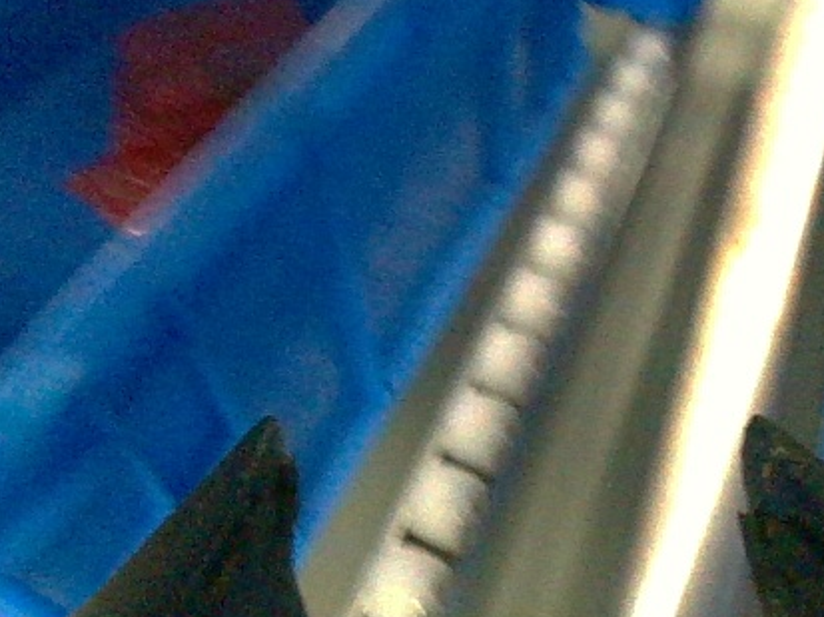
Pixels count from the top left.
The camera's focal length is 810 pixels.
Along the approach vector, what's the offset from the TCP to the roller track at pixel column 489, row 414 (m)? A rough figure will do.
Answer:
0.19 m more.
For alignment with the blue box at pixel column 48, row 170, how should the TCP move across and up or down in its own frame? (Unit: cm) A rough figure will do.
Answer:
The gripper should go 23 cm left and 11 cm down.
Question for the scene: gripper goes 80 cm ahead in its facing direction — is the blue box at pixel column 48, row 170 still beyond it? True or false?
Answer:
False.
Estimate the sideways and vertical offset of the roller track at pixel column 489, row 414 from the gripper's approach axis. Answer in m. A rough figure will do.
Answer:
Go 0.01 m right and 0.16 m down.
